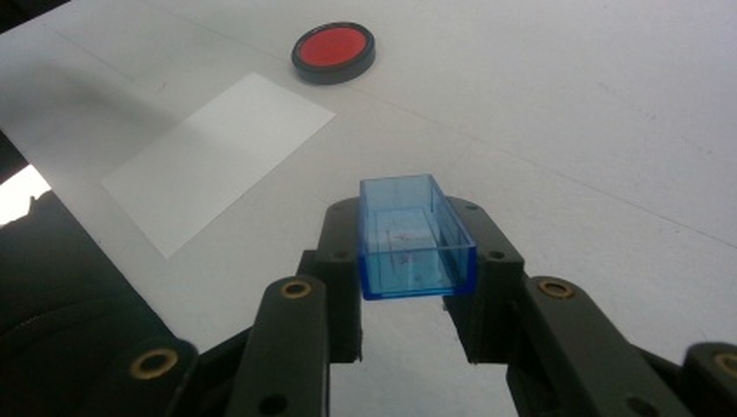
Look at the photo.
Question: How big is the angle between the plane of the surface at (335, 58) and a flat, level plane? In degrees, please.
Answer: 1

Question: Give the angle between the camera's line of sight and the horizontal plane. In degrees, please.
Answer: 54

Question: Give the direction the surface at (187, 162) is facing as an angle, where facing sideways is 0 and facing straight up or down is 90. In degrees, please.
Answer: 90

